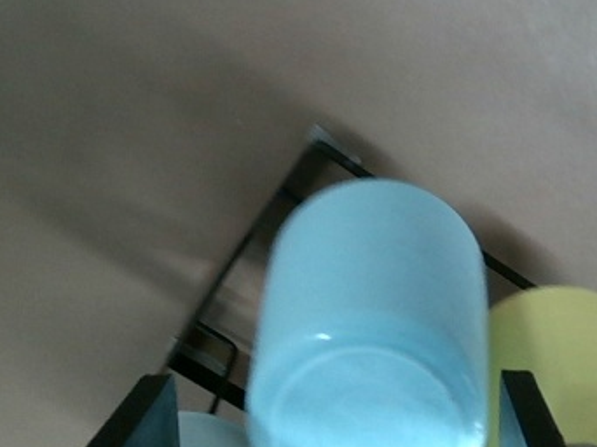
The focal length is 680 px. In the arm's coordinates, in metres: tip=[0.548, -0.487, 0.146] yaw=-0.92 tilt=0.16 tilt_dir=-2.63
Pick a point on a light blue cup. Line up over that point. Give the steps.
Light blue cup: at (369, 362)
Spot straight below the gripper: (340, 392)
Error right in the picture ~ 0.007 m
Error up in the picture ~ 0.009 m
Picture right, in the arm's axes = (cos(yaw), sin(yaw)) = (cos(-0.92), sin(-0.92)) = (0.606, -0.796)
Picture up, in the arm's axes = (-sin(yaw), cos(yaw)) = (0.796, 0.606)
Move = error right * picture right + error up * picture up = 0.007 * (0.606, -0.796) + 0.009 * (0.796, 0.606) = (0.011, 0.000) m
New position = tip + move = (0.548, -0.487) + (0.011, 0.000) = (0.559, -0.487) m
Length of the move = sqrt(0.011**2 + 0.000**2) = 0.011 m
Lined up before the move (within 0.02 m)? 0.011 < 0.02, so yes
